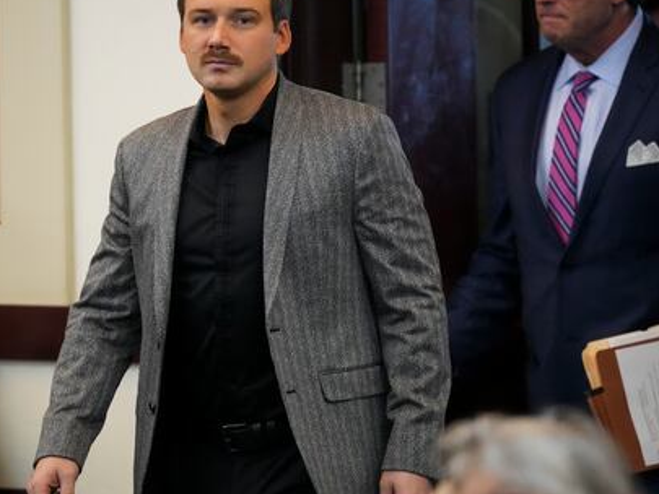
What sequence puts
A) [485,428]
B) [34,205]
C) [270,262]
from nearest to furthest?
[485,428] < [270,262] < [34,205]

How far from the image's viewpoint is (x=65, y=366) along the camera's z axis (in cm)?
601

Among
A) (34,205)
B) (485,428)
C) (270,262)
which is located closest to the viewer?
(485,428)

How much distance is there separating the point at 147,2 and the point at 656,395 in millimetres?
2053

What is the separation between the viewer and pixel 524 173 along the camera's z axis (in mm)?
6802

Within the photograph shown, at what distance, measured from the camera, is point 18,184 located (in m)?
8.12

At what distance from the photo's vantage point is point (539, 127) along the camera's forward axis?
6.88 metres

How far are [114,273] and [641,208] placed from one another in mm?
1161

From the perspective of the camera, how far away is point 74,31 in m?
7.99

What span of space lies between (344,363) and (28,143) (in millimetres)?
2556

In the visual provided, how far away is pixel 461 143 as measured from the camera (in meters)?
7.96

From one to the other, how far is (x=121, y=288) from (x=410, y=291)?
701 millimetres

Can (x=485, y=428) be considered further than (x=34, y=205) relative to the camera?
No

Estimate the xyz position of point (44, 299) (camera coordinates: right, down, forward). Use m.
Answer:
(-0.75, 0.14, 8.14)

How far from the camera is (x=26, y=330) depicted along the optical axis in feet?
26.6

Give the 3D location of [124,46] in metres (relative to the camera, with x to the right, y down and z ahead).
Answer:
(-0.52, -0.51, 7.90)

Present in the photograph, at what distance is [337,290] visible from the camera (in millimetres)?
5701

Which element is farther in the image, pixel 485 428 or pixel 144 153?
pixel 144 153

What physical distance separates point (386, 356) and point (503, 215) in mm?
1360

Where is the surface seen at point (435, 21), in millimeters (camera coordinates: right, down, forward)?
(269, -573, 7872)

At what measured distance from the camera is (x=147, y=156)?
5984 mm

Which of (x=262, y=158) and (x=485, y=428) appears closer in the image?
(x=485, y=428)

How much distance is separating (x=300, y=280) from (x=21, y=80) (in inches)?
101
